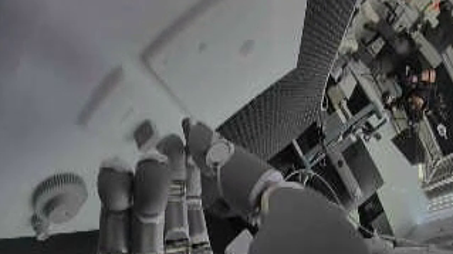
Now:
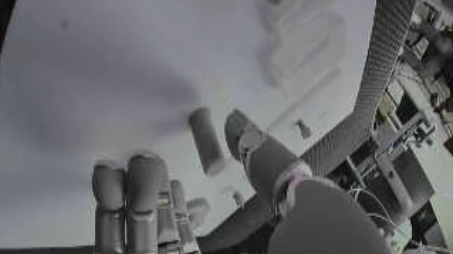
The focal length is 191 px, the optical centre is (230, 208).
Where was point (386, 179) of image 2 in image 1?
[335, 168]
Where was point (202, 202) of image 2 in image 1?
[72, 181]
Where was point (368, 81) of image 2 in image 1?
[316, 27]
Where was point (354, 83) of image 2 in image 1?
[295, 15]
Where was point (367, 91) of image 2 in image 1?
[315, 44]
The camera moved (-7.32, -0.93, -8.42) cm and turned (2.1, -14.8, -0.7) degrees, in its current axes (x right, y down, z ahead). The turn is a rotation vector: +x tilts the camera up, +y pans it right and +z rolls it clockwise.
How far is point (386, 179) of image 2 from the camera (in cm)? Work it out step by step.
In image 1: (335, 168)
Lens distortion: too large to triangulate
Estimated depth ~ 100.2 cm
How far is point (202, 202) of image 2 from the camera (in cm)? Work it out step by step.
In image 1: (72, 181)
Lens distortion: too large to triangulate
Estimated depth ~ 27.1 cm
